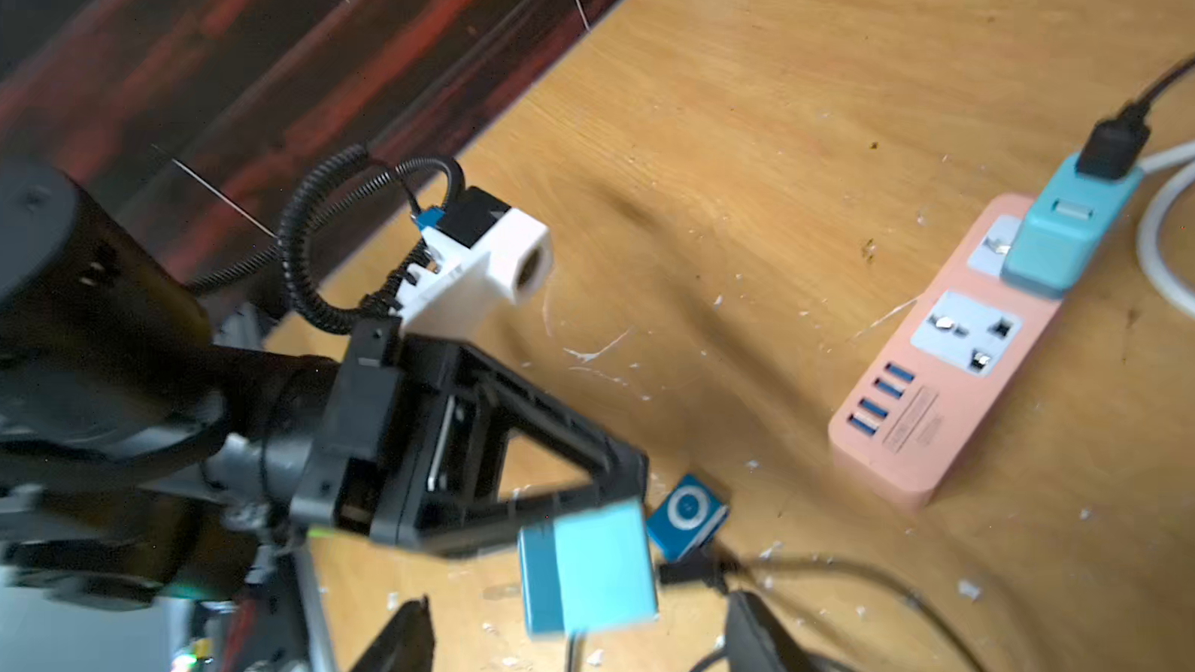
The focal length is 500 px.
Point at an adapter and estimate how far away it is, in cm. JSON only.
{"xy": [590, 567], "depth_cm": 15.4}
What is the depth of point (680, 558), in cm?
27.3
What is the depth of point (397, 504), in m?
0.148
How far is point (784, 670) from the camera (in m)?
0.073
